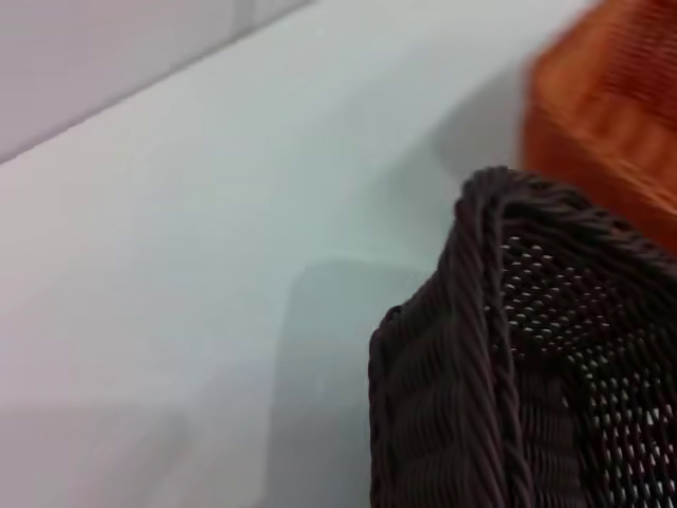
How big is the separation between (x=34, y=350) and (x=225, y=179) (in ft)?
0.533

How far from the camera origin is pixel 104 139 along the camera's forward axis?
0.444m

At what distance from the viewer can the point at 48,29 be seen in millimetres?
378

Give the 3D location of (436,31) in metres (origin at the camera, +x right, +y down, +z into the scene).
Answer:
(0.093, -0.200, 0.573)

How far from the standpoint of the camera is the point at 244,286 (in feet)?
1.325

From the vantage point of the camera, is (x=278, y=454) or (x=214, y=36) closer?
(x=278, y=454)

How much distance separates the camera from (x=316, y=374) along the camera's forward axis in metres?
0.378

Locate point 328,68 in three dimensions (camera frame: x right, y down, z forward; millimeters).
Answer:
(-2, -151, 516)

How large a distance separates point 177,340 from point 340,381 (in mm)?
99

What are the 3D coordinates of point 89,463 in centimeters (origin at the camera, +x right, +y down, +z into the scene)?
(-12.5, 10.7, 33.7)

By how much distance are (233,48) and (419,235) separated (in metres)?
0.214

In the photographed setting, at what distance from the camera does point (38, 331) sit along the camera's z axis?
370 millimetres

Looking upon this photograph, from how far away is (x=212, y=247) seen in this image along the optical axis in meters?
0.416

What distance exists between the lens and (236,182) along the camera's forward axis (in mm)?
443

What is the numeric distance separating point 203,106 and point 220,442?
0.245m

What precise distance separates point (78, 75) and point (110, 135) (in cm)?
4.5

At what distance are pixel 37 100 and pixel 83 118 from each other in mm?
42

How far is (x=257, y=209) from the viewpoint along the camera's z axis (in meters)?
0.435

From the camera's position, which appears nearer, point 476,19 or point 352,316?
point 352,316

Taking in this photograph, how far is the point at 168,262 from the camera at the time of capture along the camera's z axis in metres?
0.407

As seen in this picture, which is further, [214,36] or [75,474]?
[214,36]
